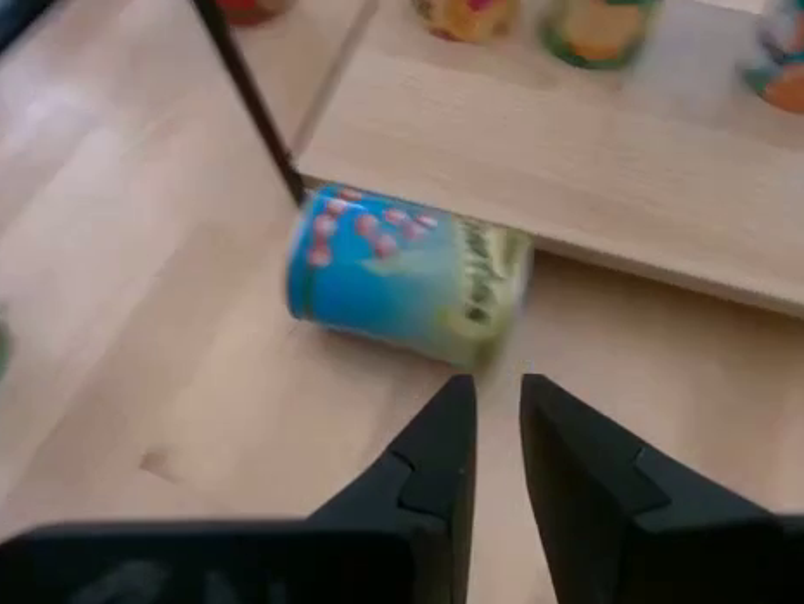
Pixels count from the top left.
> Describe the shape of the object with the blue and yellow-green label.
It is a cylinder.
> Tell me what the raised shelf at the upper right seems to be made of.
The shelf seems to be made of light-coloured wood.
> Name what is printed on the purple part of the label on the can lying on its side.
No purple part; it's blue, with red-and-white round shapes.
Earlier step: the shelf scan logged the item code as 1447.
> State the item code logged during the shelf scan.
1447
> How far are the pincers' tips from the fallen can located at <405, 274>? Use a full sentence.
Distance from the claw tips to the fallen can located at <405, 274> is estimated at 0.135 meters.
